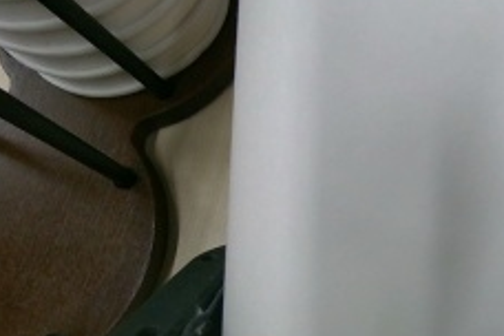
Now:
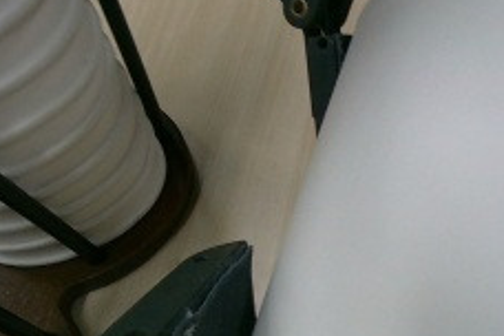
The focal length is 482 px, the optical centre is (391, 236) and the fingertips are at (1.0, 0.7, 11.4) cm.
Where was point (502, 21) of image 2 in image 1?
out of view
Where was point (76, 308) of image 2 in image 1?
[148, 144]
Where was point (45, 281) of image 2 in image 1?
[116, 114]
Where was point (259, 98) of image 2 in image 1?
out of view
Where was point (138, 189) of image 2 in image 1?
[204, 9]
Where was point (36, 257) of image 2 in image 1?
[104, 87]
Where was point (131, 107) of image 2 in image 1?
out of view
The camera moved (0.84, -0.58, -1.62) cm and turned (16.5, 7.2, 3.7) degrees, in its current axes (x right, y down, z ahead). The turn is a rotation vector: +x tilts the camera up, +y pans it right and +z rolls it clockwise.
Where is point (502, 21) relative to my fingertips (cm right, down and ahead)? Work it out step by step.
Same point in image 1: out of view, so can't triangulate
Depth by eye ≈ 8.5 cm
Right of the camera = (x - centre x) × depth / focal length = (502 - 391) × 8.5 / 482 = 2.0 cm
Down from the camera = (y - centre y) × depth / focal length = (21 - 236) × 8.5 / 482 = -3.8 cm
From the fingertips = (right, down, depth) - fingertips = (2.0, -3.8, 8.5) - (1.0, 0.7, 11.4) = (1.0, -4.5, -2.9) cm
Between the fingers? no
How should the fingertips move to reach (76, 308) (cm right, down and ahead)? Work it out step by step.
Same point in image 1: (148, 144)
Lens distortion: small
With the camera's turn undone = (148, 144) rotated by (-16.5, -7.2, -3.7) degrees = (68, 302)
Disparity in x = 68 - 76 = -8 px, too small to triangulate
Depth by eye ≈ 19.7 cm
Right of the camera = (x - centre x) × depth / focal length = (76 - 391) × 19.7 / 482 = -12.9 cm
Down from the camera = (y - centre y) × depth / focal length = (308 - 236) × 19.7 / 482 = 2.9 cm
From the fingertips = (right, down, depth) - fingertips = (-12.9, 2.9, 19.7) - (1.0, 0.7, 11.4) = (-13.9, 2.2, 8.3) cm
Between the fingers? no
